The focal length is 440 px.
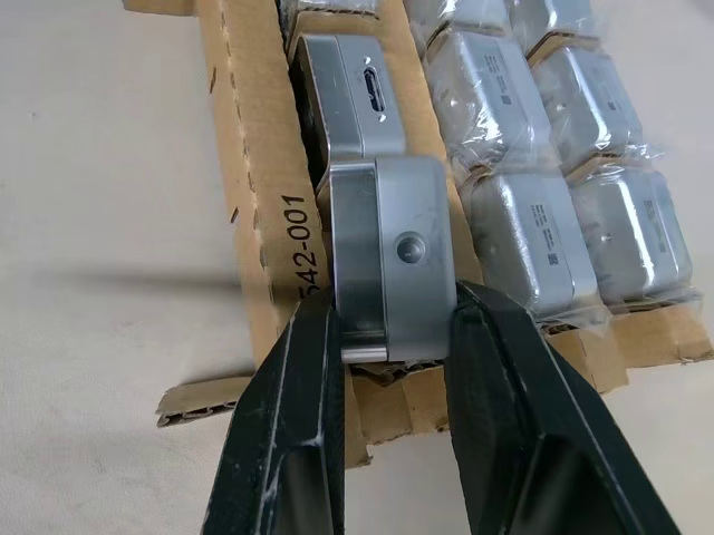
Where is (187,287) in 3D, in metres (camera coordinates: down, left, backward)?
(0.006, 0.047, -0.128)

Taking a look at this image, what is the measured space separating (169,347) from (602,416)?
4.14 inches

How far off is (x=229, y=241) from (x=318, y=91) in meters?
0.053

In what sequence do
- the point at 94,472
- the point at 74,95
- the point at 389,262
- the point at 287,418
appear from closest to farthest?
the point at 287,418 < the point at 389,262 < the point at 94,472 < the point at 74,95

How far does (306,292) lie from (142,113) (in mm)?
88

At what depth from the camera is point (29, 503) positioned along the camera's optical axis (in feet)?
0.340

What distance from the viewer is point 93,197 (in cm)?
12.8

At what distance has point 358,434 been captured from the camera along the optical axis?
0.311ft

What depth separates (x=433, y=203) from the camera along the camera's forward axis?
86 mm

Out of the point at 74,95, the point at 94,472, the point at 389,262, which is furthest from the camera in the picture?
the point at 74,95

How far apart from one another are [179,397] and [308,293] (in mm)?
48

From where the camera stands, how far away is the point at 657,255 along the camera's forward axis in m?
0.128

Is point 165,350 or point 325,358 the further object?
point 165,350

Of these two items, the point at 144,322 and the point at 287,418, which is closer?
the point at 287,418

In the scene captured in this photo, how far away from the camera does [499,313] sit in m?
0.075

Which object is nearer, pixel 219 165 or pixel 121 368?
pixel 121 368

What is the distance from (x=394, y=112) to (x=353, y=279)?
5.4cm

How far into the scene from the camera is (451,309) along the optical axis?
83mm

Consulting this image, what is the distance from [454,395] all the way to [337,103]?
0.075 meters

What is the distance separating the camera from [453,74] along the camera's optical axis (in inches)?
5.04

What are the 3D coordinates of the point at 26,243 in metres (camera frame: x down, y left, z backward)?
(-0.006, 0.088, -0.120)

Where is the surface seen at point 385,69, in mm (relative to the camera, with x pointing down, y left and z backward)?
(-53, -10, -120)

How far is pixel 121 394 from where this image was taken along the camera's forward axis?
4.55 inches
